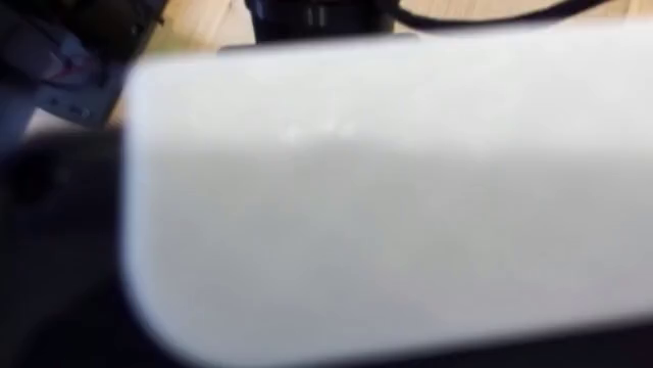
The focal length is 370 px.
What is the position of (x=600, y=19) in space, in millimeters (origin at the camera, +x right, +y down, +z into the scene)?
(249, -147, 345)

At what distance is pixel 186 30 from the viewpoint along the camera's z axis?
1.170 feet

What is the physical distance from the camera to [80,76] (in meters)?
0.338

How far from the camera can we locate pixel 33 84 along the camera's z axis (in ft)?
1.095

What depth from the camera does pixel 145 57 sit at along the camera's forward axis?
1.156 ft

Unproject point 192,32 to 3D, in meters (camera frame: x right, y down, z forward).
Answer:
(-0.132, -0.140, 0.356)

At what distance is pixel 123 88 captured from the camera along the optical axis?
0.340 m

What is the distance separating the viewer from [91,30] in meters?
0.337

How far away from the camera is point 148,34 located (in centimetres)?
35.3

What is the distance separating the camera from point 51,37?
0.331 m

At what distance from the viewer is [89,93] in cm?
33.7
